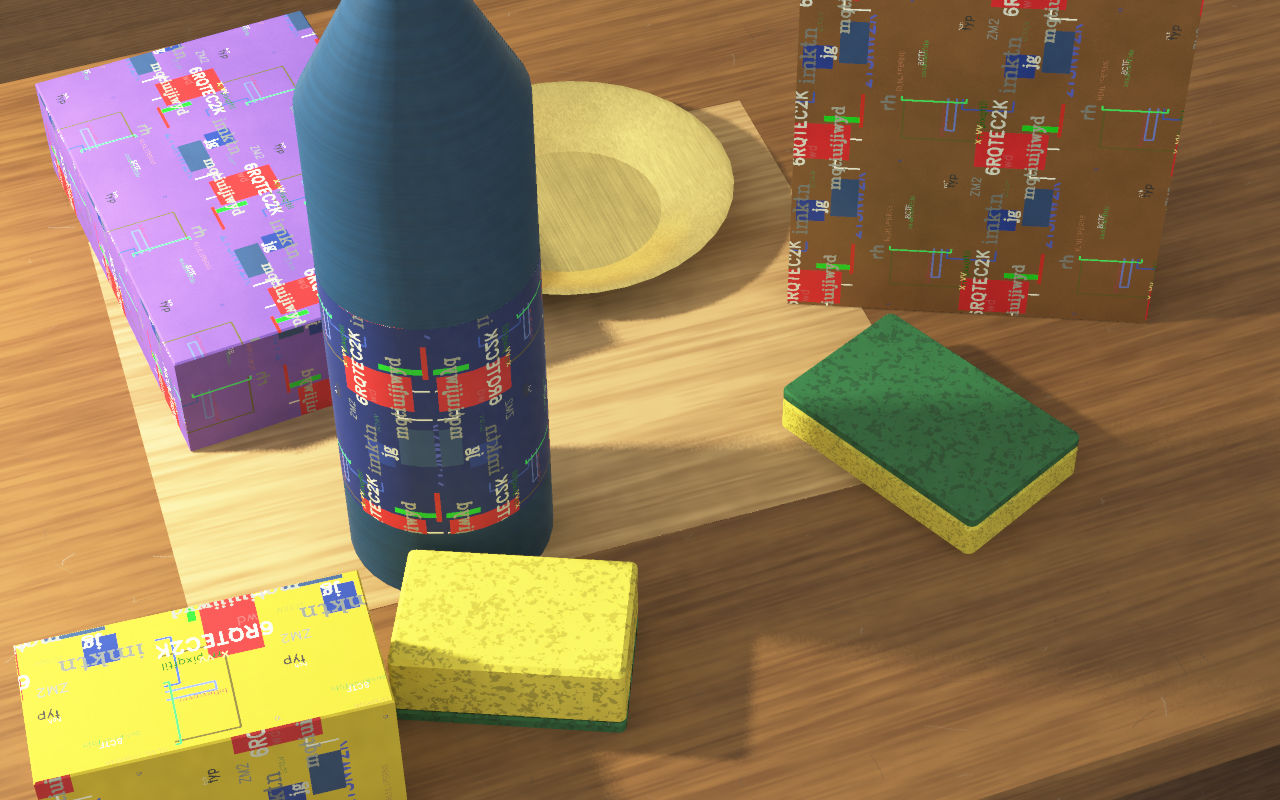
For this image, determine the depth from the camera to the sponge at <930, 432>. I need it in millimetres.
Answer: 1091
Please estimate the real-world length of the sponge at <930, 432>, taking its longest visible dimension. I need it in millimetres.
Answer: 115
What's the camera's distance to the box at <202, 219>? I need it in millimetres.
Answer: 1149
